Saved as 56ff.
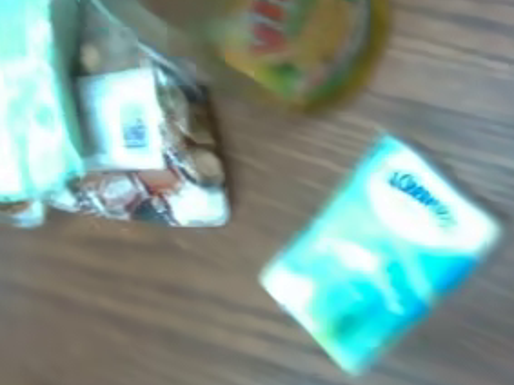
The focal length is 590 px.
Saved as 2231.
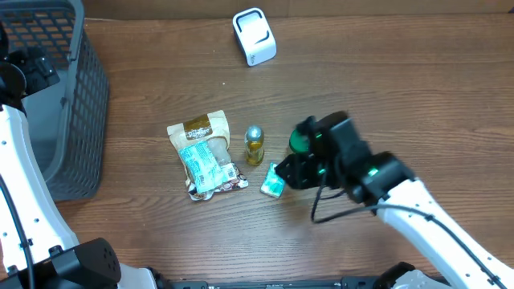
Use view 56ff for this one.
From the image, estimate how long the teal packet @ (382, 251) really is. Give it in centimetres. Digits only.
7.4

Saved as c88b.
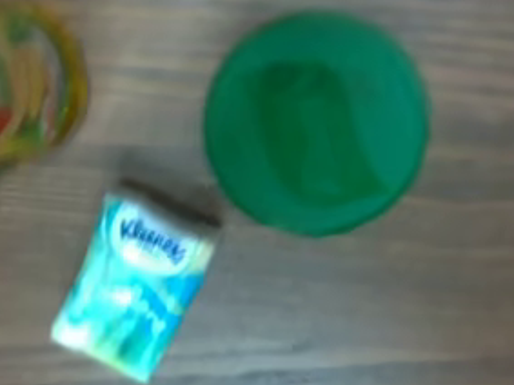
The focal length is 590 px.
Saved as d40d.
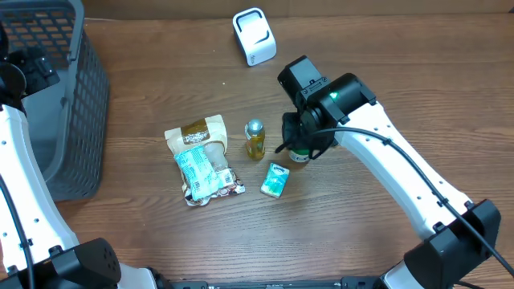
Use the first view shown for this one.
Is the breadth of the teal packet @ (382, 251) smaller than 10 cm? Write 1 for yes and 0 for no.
1

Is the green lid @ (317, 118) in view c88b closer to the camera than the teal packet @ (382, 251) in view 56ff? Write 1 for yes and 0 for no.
1

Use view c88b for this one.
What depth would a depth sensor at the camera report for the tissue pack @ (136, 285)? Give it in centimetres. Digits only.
25.0

